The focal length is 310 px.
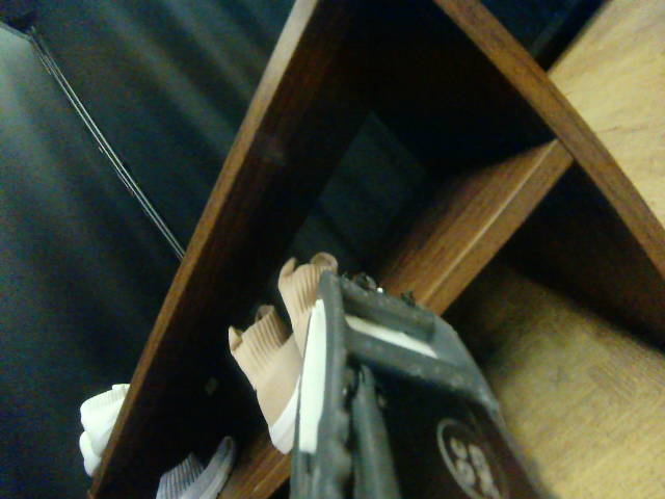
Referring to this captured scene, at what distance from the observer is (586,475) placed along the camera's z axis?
0.534ft

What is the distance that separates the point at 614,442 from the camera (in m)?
0.163

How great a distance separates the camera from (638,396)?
0.170m

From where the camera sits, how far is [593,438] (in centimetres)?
17.4

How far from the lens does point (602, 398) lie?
0.608 feet

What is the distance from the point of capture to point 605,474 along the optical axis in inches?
6.14

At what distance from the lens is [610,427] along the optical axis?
171mm
